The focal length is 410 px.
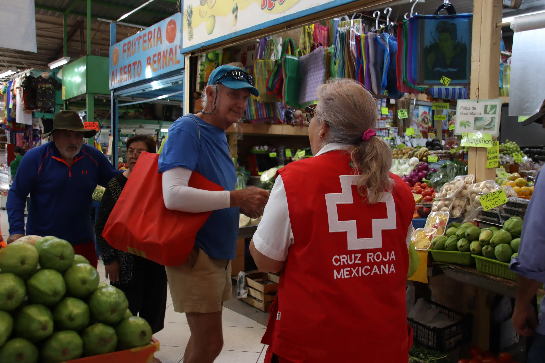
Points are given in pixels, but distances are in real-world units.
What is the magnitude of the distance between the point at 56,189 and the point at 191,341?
1.54 metres

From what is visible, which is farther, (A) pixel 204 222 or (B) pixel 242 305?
(B) pixel 242 305

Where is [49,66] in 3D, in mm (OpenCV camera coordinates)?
(-4767, -2453, 8648)

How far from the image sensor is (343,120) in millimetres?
1290

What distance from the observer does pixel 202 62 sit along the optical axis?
4340 mm

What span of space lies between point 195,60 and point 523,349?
3.85 meters

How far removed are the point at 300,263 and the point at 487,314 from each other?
217cm

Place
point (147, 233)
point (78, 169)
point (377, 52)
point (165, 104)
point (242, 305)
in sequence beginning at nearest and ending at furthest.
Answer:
point (147, 233), point (78, 169), point (377, 52), point (242, 305), point (165, 104)

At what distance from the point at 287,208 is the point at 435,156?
122 inches

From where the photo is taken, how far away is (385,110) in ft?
17.1

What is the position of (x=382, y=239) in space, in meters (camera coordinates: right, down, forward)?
(0.34, 0.18, 1.26)

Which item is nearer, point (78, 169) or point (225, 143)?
point (225, 143)

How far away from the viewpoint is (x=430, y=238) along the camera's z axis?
247 cm

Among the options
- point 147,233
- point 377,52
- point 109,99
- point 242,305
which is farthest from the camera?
point 109,99

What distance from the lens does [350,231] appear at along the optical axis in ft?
4.00

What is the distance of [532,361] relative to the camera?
1.58 m

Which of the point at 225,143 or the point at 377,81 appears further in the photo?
the point at 377,81

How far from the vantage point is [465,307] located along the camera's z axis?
114 inches

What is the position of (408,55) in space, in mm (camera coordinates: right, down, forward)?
(1099, -1020, 3285)

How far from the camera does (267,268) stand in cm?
131

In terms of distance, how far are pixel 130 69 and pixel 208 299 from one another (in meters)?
4.63

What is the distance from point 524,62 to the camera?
9.02ft

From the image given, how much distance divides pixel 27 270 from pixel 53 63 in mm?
8633
